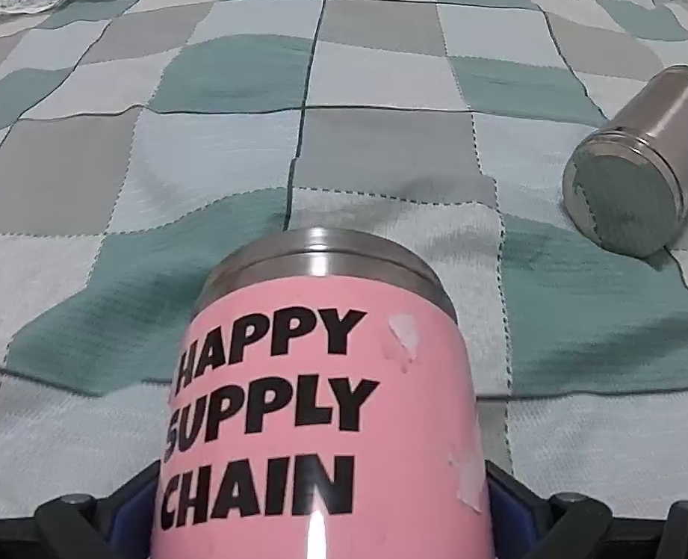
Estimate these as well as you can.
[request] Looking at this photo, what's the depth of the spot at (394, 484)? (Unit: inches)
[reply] ~3.7 in
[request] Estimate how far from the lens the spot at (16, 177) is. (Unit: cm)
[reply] ~28.4 cm
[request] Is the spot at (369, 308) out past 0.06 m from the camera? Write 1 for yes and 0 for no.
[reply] 1
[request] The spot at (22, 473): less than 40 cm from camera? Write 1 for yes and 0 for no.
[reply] 1
